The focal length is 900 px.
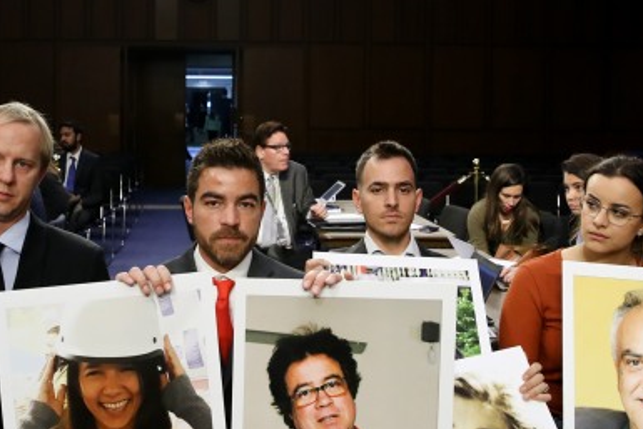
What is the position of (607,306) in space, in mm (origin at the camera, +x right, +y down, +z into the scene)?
(610, 194, 2031)

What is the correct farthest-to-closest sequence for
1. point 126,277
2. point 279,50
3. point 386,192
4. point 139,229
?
point 279,50 > point 139,229 > point 386,192 > point 126,277

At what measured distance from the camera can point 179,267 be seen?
7.55 ft

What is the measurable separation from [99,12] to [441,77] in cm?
612

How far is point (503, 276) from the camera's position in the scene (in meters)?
3.42

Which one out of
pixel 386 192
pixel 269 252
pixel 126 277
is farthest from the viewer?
pixel 269 252

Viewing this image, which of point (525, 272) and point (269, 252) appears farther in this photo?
point (269, 252)

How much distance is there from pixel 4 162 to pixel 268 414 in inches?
40.9

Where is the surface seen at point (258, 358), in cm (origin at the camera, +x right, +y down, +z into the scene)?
(-13, 29, 186)

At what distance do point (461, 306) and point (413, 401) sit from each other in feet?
0.92

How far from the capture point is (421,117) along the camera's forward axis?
15994 mm

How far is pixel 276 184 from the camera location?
6520mm

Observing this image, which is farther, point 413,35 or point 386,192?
point 413,35

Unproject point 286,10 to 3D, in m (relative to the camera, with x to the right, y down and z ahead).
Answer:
(-0.61, -3.56, 15.54)

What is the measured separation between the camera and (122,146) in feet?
50.8

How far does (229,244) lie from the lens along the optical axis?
2.20 m

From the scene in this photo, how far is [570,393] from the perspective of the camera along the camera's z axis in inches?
78.4

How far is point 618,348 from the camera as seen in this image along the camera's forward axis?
2012 millimetres

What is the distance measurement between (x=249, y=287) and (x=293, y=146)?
45.6ft

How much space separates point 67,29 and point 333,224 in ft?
31.9

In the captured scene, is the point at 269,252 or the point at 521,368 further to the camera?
the point at 269,252

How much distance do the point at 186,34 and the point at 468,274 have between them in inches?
550

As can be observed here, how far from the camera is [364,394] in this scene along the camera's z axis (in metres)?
1.87
